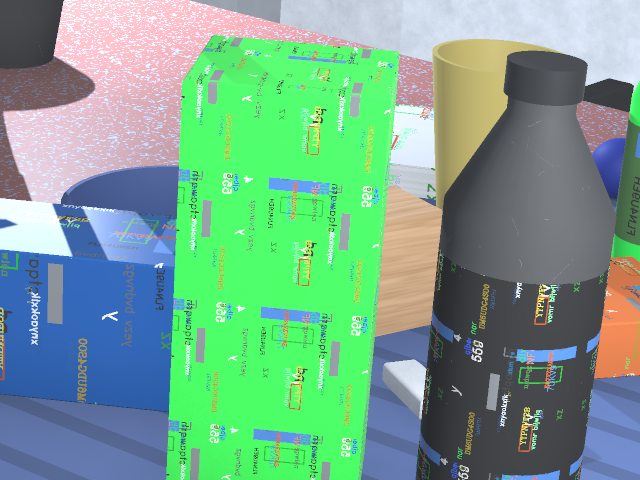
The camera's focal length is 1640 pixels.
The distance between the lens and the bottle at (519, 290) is 0.606m.
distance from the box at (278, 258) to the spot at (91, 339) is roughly 0.151m
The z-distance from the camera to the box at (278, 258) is 0.607m.
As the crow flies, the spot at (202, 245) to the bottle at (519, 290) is 0.119m.
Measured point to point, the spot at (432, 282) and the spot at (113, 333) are 0.190m apart.
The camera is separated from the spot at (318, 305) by 0.612m.
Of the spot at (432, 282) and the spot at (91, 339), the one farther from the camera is the spot at (432, 282).
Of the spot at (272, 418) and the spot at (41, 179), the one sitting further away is the spot at (41, 179).
